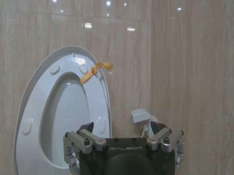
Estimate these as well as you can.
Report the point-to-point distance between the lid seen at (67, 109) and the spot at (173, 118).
49.1 cm

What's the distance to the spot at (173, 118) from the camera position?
53.3 cm

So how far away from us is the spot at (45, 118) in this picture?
50.4 cm

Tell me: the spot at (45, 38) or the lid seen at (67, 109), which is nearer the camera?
The lid seen at (67, 109)

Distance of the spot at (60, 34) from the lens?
78.5 cm

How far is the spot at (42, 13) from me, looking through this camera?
76.2 cm

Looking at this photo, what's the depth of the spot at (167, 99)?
58.9 cm

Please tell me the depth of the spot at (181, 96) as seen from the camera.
47.8 cm

